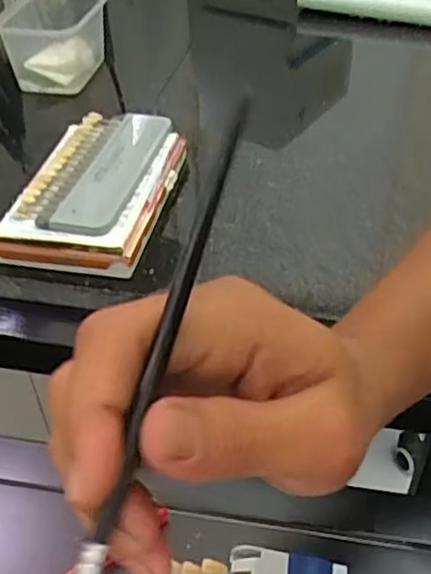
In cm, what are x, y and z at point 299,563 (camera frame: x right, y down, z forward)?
(4.3, 14.1, 33.3)

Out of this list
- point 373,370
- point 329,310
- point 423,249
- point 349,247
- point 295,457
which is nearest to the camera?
point 295,457

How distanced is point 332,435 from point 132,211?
0.278m

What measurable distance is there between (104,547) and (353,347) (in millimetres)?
137

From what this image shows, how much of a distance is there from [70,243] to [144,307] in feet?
0.809

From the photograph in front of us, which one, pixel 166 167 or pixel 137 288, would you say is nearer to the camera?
pixel 137 288

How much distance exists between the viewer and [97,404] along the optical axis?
0.180 meters

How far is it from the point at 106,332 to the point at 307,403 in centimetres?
6.8

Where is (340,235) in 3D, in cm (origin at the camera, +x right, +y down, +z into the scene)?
(8.5, -3.5, 46.2)

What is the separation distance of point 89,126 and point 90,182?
0.080 metres

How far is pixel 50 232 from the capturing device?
432 mm

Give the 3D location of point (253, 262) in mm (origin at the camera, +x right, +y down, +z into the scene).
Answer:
(24, -15, 437)

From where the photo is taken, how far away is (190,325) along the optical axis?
0.666ft

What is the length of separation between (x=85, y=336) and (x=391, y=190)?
370 mm

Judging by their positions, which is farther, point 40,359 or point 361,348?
point 40,359

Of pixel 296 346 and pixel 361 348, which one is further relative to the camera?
pixel 361 348

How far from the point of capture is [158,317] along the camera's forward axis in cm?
19.2

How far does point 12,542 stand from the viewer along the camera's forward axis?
1.916 ft

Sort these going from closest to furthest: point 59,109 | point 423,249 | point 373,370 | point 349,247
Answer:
point 373,370 → point 423,249 → point 349,247 → point 59,109

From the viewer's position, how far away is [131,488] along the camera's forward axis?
19.2 cm

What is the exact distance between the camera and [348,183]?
1.697ft

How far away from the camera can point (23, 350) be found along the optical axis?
0.425 m

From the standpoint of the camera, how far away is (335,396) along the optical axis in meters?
0.213
